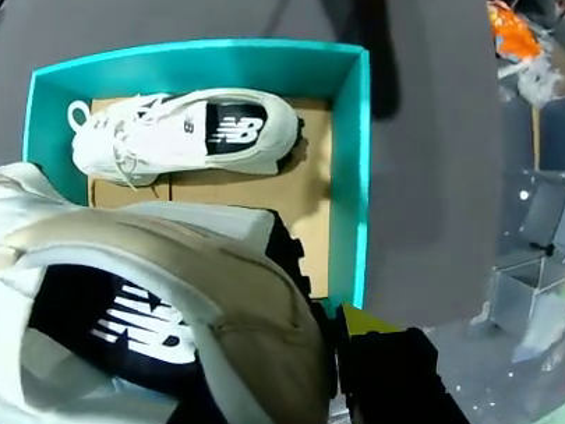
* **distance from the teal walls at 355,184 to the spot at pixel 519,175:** 1500mm
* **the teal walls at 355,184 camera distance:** 259mm
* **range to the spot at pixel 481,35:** 345mm
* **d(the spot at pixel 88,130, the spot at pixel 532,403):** 3097mm
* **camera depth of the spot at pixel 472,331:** 1285mm
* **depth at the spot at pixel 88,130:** 296mm
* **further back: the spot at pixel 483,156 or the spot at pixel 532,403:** The spot at pixel 532,403
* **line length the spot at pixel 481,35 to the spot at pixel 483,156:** 218mm
